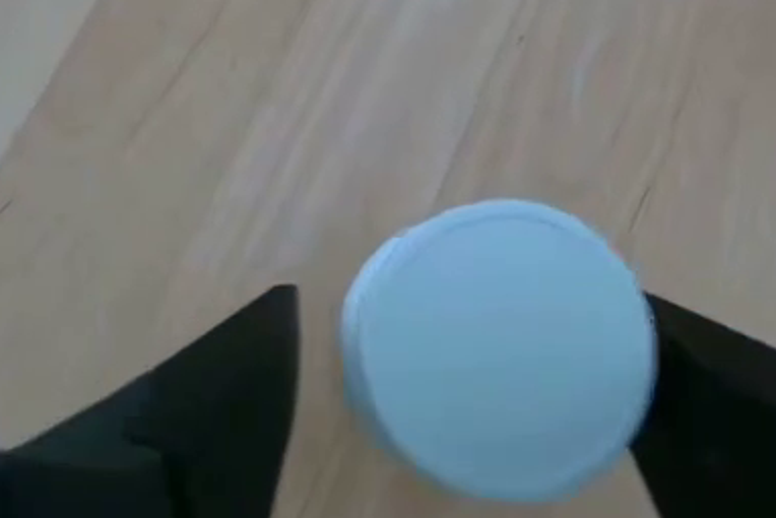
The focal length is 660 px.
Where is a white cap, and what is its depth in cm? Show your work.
Location: (500, 336)
Edge pixels: (498, 202), (498, 498)
Span in pixels = 498 − 202 = 296 px
Physical span ≈ 3.4 cm
Distance = focal length × physical span ÷ span in pixels = 660 × 3.4 ÷ 296 = 7.6 cm
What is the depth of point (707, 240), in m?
0.17
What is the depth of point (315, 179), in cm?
16.1
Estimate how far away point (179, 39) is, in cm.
16.6
